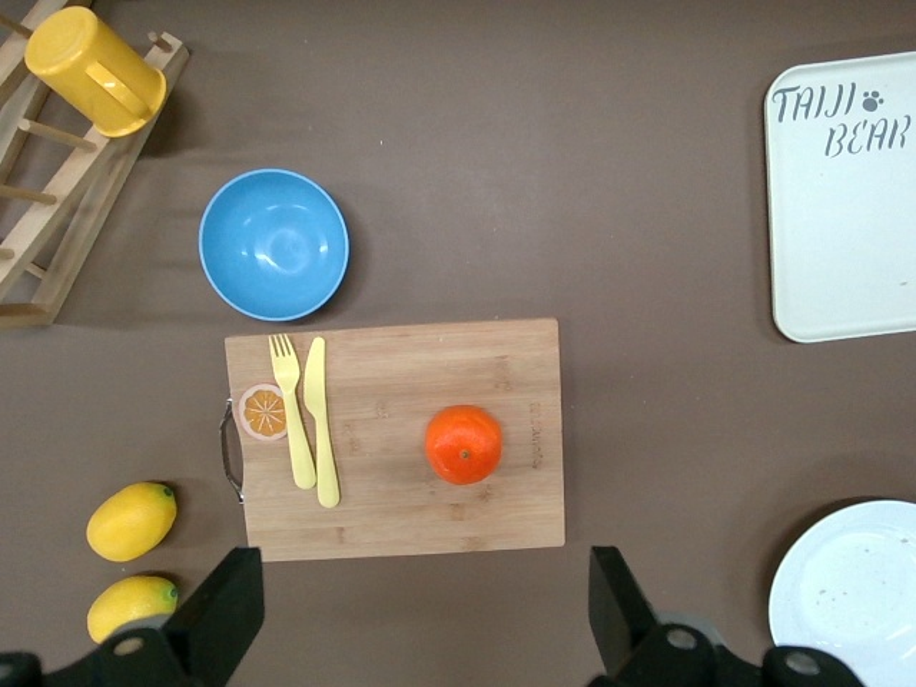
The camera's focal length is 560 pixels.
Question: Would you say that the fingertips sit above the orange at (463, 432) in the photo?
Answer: no

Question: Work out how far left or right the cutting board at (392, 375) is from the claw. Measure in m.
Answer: 0.059 to the left

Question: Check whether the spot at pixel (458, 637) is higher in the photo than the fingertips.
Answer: no

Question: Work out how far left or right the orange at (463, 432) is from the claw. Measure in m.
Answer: 0.010 to the right

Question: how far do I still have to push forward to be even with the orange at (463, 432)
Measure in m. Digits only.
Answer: 0.337

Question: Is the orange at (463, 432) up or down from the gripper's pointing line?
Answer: down

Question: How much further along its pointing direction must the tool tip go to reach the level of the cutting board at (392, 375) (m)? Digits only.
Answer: 0.388

